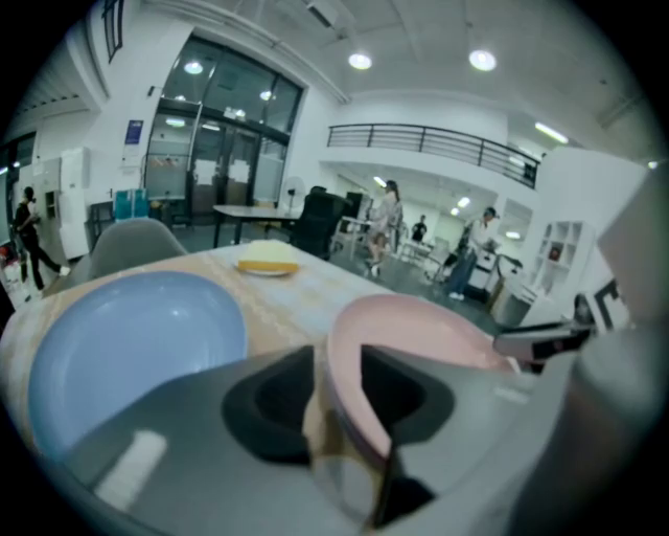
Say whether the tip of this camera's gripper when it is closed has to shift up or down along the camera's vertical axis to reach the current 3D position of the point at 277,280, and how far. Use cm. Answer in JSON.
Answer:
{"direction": "up", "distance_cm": 3.4}

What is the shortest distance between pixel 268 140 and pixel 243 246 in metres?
4.79

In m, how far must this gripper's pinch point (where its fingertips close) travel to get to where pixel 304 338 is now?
0.09

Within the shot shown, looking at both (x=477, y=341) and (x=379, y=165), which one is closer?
(x=477, y=341)

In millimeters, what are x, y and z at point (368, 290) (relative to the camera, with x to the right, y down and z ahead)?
(66, 44, 323)

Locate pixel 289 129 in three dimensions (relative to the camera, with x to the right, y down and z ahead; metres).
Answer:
(-1.418, -4.151, 3.634)

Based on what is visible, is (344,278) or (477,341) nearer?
(477,341)

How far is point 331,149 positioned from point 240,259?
5.54m

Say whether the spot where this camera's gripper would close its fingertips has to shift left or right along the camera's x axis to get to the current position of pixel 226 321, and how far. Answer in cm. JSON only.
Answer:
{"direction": "left", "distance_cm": 12.1}

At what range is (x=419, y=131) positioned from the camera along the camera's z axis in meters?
3.05

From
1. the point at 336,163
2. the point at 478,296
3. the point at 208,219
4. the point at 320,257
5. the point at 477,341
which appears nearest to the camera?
the point at 477,341

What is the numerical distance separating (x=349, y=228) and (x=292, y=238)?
8.356ft

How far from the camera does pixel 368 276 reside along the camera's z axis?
2.39 metres

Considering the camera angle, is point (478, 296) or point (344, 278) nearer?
point (344, 278)

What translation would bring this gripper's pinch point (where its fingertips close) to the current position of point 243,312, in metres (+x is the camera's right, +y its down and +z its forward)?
(-0.131, 0.003, 0.074)

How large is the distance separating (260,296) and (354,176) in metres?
6.90

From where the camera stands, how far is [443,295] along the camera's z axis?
2430 millimetres

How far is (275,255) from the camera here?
298 mm

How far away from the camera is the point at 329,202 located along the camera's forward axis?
1.06 metres

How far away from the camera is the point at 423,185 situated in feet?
13.90

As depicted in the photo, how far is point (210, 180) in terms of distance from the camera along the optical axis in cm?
266.5

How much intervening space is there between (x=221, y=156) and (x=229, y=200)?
1056 mm

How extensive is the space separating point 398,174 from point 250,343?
514.8cm

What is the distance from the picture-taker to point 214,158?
2519mm

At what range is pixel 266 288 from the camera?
9.60 inches

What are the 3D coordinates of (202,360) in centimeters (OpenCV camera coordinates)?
(-12.3, 8.4, 10.5)

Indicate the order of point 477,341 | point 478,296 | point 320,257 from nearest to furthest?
point 477,341 → point 320,257 → point 478,296
